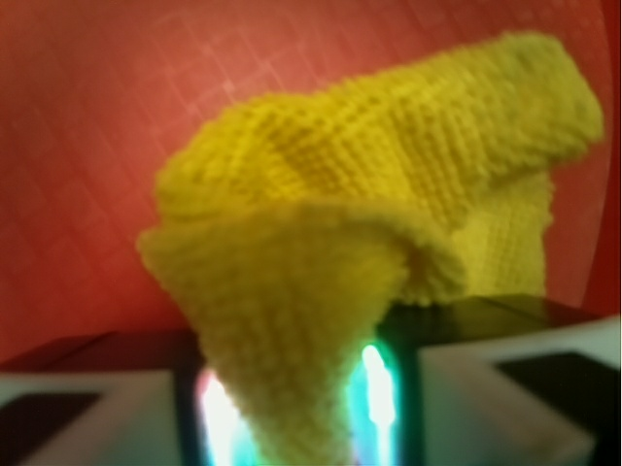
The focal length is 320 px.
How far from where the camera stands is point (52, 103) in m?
0.058

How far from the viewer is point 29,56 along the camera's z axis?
0.056m

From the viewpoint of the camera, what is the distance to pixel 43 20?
0.056 m

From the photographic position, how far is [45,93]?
2.27 inches

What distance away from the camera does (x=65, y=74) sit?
0.058m

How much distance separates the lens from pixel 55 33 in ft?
0.186

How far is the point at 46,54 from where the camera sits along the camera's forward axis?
0.057 metres

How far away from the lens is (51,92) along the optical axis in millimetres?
58

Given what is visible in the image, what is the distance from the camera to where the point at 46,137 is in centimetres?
5.9
